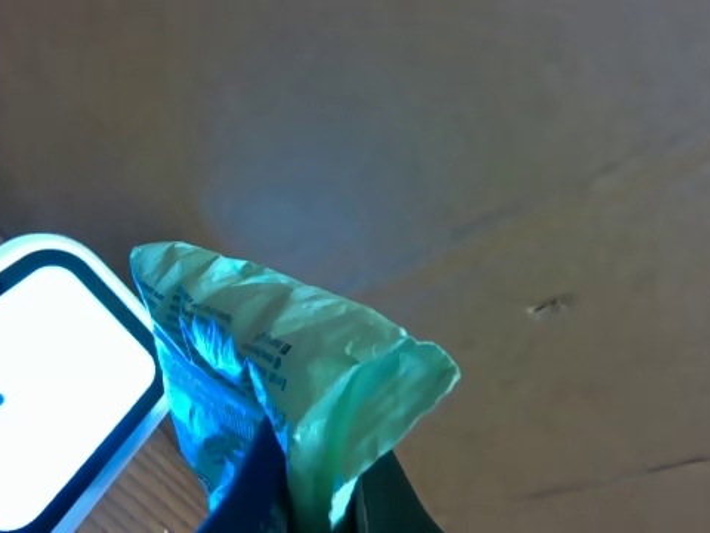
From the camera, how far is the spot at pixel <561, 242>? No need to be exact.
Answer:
19 cm
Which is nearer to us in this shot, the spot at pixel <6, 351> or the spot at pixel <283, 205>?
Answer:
The spot at pixel <6, 351>
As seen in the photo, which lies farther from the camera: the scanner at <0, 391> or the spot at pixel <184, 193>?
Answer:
The spot at pixel <184, 193>
